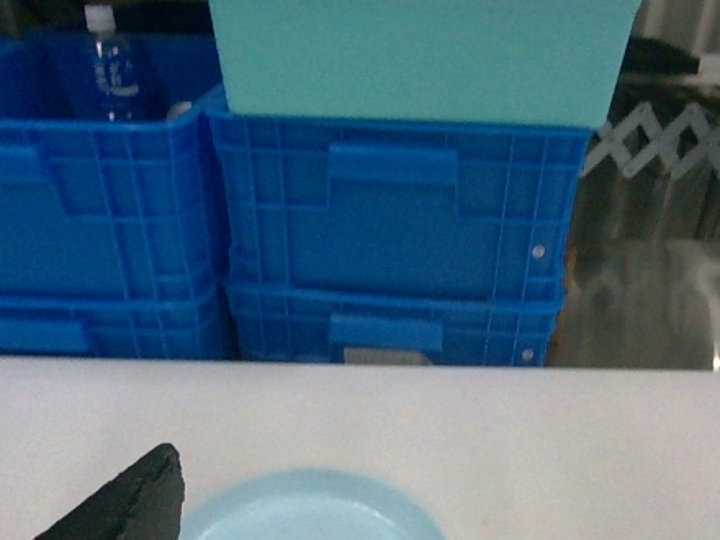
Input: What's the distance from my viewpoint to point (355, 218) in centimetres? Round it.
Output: Roughly 57 centimeters.
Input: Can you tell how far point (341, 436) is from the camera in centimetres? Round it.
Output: Roughly 50 centimeters.
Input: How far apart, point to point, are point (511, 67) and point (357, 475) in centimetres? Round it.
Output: Roughly 32 centimeters.
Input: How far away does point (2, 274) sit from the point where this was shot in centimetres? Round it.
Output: Roughly 58 centimeters.
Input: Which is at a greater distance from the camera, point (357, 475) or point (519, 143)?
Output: Point (519, 143).
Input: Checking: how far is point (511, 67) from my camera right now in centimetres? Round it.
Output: Roughly 49 centimeters.
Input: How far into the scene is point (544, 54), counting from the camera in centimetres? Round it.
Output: Roughly 49 centimeters.
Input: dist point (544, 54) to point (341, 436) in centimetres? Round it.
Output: Roughly 32 centimeters.
